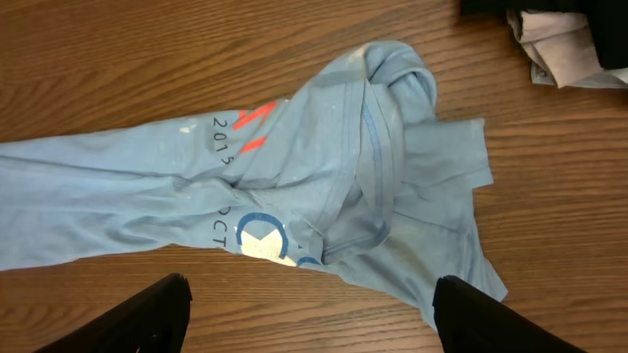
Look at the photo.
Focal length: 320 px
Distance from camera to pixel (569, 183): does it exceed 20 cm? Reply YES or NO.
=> YES
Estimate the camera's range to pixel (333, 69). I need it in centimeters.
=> about 27.3 cm
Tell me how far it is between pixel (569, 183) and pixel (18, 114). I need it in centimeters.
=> about 61.1 cm
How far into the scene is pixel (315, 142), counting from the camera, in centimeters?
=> about 29.3 cm
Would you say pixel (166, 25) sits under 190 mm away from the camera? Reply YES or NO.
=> NO
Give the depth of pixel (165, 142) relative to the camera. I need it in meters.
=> about 0.338 m
